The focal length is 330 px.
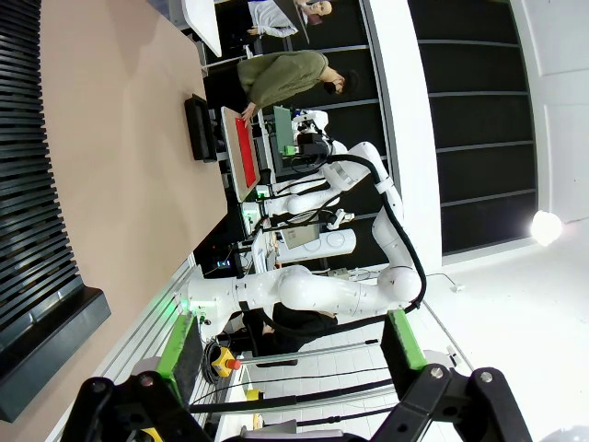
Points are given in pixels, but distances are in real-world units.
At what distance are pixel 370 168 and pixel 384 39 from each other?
4113mm

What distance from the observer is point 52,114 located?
0.295m

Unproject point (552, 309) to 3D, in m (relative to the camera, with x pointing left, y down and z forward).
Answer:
(-3.332, 1.079, 3.281)

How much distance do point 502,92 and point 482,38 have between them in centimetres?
95.5

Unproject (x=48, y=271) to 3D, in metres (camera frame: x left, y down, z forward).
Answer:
(0.225, 0.041, 0.245)

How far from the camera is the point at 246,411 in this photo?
675 millimetres

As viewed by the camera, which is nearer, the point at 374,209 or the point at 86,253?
the point at 86,253

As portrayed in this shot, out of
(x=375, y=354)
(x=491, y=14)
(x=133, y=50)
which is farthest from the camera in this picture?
(x=491, y=14)

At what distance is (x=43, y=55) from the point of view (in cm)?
26.8

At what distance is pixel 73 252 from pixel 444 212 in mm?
5403

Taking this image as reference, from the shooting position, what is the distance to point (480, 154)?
473.1 cm

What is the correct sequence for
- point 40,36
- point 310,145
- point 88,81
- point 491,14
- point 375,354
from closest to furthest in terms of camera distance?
point 40,36
point 88,81
point 310,145
point 375,354
point 491,14

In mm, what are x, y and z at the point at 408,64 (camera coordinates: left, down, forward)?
(-1639, -2314, 4222)

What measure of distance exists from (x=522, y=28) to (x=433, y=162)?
3.049m

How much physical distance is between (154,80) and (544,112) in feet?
19.491

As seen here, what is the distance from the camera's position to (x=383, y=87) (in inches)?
174.29

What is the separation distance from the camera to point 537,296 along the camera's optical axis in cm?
363.8

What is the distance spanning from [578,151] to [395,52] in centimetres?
321.2

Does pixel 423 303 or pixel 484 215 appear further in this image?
pixel 484 215

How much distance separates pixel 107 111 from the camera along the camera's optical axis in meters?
0.423

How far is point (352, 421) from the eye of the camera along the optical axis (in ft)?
8.881

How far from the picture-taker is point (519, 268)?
4420mm

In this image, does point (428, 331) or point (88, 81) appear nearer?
point (88, 81)
